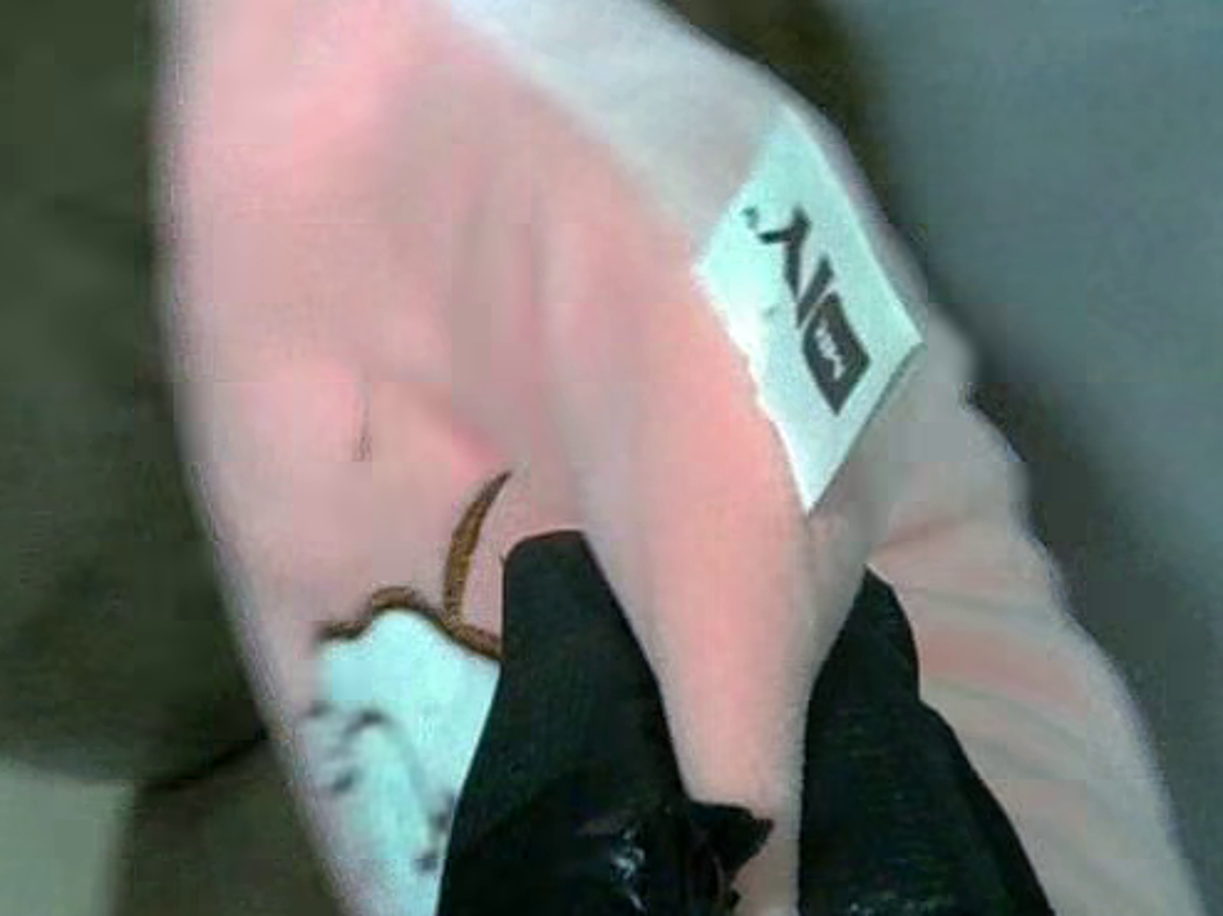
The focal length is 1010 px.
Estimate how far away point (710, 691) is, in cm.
6.3
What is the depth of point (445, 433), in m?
0.134
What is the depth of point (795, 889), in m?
0.061
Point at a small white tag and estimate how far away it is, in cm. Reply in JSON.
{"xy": [795, 279], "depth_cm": 6.5}
